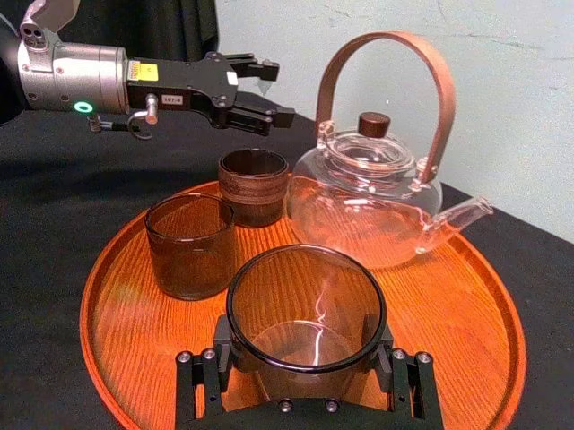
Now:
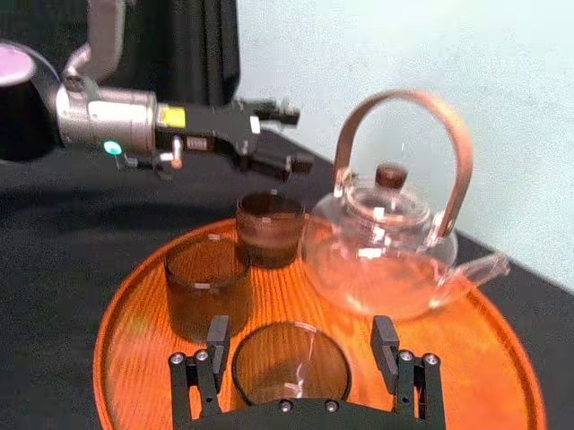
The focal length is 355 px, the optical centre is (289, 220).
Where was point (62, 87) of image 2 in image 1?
[21, 43]
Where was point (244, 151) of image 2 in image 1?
[221, 105]
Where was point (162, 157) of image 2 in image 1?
[136, 115]
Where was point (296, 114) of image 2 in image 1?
[275, 65]
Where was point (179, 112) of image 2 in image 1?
[152, 67]
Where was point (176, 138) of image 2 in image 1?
[150, 96]
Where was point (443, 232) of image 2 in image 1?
[427, 178]
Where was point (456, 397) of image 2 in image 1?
[442, 337]
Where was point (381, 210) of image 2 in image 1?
[365, 159]
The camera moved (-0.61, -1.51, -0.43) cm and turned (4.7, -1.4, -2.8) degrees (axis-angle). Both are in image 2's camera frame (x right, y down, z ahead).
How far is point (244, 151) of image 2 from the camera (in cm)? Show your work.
Same point in image 1: (221, 105)
Lens distortion: small
With the camera's turn undone = (221, 105) rotated by (-4.7, 1.4, 2.8) degrees = (236, 134)
Parallax in y = 134 − 151 = -17 px
Pixels from centre = 134 − 220 = -86 px
Depth = (focal length × move down − pixels from centre × move ahead) ÷ parallax = (355 × (-1.51) − (-86) × (-0.43)) ÷ (-17) = (-536.05 − 36.98) ÷ (-17) = -573.03 ÷ (-17) = 33.7 cm
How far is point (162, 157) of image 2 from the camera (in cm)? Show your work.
Same point in image 1: (136, 115)
Lens distortion: small
With the camera's turn undone = (136, 115) rotated by (-4.7, 1.4, 2.8) degrees = (154, 140)
Parallax in y = 140 − 157 = -17 px
Pixels from centre = 140 − 220 = -80 px
Depth = (focal length × move down − pixels from centre × move ahead) ÷ parallax = (355 × (-1.51) − (-80) × (-0.43)) ÷ (-17) = (-536.05 − 34.4) ÷ (-17) = -570.45 ÷ (-17) = 33.6 cm
